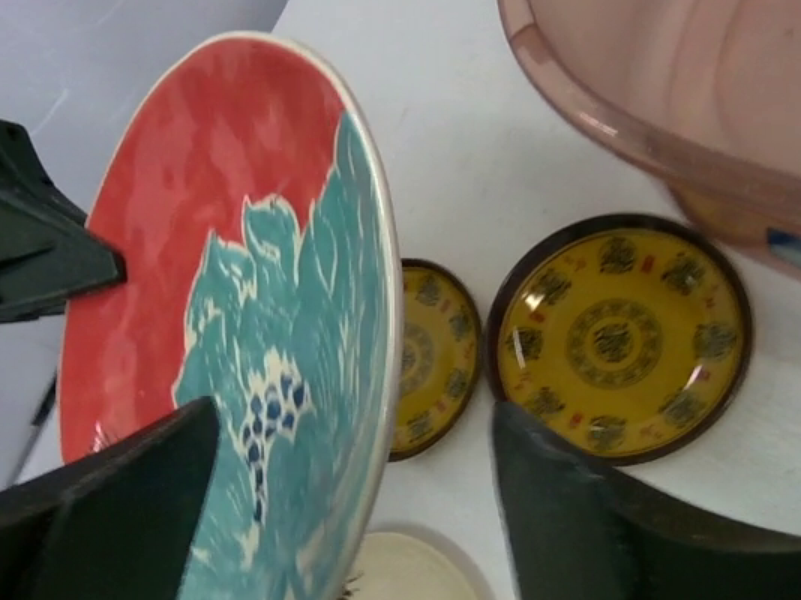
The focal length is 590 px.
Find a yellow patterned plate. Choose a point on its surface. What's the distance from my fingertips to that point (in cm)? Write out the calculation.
Where the fingertips would meet: at (353, 416), depth ≈ 14.9 cm
Yellow patterned plate: at (620, 323), depth ≈ 34.5 cm
Forward = object depth - fingertip depth = 34.5 - 14.9 = 19.6 cm
Right of the fingertips ≈ 14.9 cm
Down from the fingertips ≈ -3.3 cm
Straight-line distance = sqrt(forward^2 + right^2 + down^2) = sqrt(19.6^2 + 14.9^2 + (-3.3)^2) = 24.8 cm
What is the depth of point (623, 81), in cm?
38.4
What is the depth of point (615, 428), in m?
0.331
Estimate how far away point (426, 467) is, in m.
0.404
